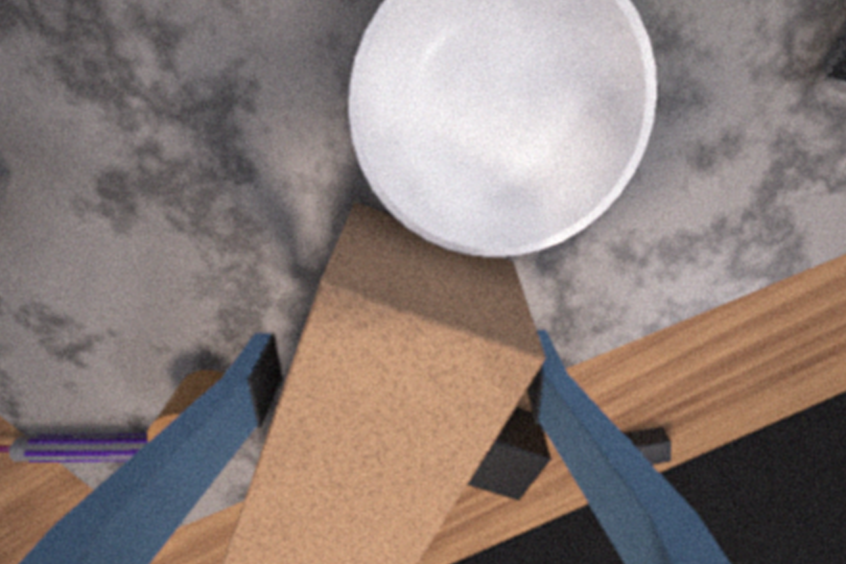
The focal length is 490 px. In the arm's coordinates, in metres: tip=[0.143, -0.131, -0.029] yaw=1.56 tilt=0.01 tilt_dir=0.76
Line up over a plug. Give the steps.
Plug: at (653, 444)
Spot straight below the gripper: (407, 297)
Gap right in the picture ≈ 0.120 m
Gap up in the picture ≈ -0.081 m
Picture right, in the arm's axes = (cos(yaw), sin(yaw)) = (cos(1.56), sin(1.56)) = (0.011, 1.000)
Picture up, in the arm's axes = (-sin(yaw), cos(yaw)) = (-1.000, 0.011)
Move = gap right · picture right + gap up · picture up = 0.120 · (0.011, 1.000) + (-0.081) · (-1.000, 0.011) = (0.082, 0.119) m
Target = tip + move = (0.143, -0.131) + (0.082, 0.119) = (0.225, -0.012) m
Length of the move = √(0.082² + 0.119²) = 0.145 m
Lined up before the move (within 0.02 m)? 0.145 ≥ 0.02, so no
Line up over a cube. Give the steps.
Cube: at (513, 457)
Spot straight below the gripper: (407, 297)
Gap right in the picture ≈ 0.046 m
Gap up in the picture ≈ -0.066 m
Picture right, in the arm's axes = (cos(yaw), sin(yaw)) = (cos(1.56), sin(1.56)) = (0.011, 1.000)
Picture up, in the arm's axes = (-sin(yaw), cos(yaw)) = (-1.000, 0.011)
Move = gap right · picture right + gap up · picture up = 0.046 · (0.011, 1.000) + (-0.066) · (-1.000, 0.011) = (0.067, 0.045) m
Target = tip + move = (0.143, -0.131) + (0.067, 0.045) = (0.210, -0.086) m
Length of the move = √(0.067² + 0.045²) = 0.081 m
Lined up before the move (within 0.02 m)? 0.081 ≥ 0.02, so no
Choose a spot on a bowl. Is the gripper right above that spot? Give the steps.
Bowl: at (501, 96)
Spot straight below the gripper: (407, 297)
Gap right in the picture ≈ 0.036 m
Gap up in the picture ≈ 0.084 m
Picture right, in the arm's axes = (cos(yaw), sin(yaw)) = (cos(1.56), sin(1.56)) = (0.011, 1.000)
Picture up, in the arm's axes = (-sin(yaw), cos(yaw)) = (-1.000, 0.011)
Move = gap right · picture right + gap up · picture up = 0.036 · (0.011, 1.000) + 0.084 · (-1.000, 0.011) = (-0.084, 0.037) m
Target = tip + move = (0.143, -0.131) + (-0.084, 0.037) = (0.059, -0.094) m
Length of the move = √((-0.084)² + 0.037²) = 0.092 m
Lined up (within 0.02 m)? 0.092 ≥ 0.02, so no
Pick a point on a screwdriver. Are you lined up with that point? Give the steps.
Screwdriver: at (45, 447)
Spot straight below the gripper: (407, 297)
Gap right in the picture ≈ -0.175 m
Gap up in the picture ≈ -0.075 m
Picture right, in the arm's axes = (cos(yaw), sin(yaw)) = (cos(1.56), sin(1.56)) = (0.011, 1.000)
Picture up, in the arm's axes = (-sin(yaw), cos(yaw)) = (-1.000, 0.011)
Move = gap right · picture right + gap up · picture up = -0.175 · (0.011, 1.000) + (-0.075) · (-1.000, 0.011) = (0.073, -0.176) m
Target = tip + move = (0.143, -0.131) + (0.073, -0.176) = (0.216, -0.307) m
Length of the move = √(0.073² + (-0.176)²) = 0.191 m
Lined up (within 0.02 m)? 0.191 ≥ 0.02, so no
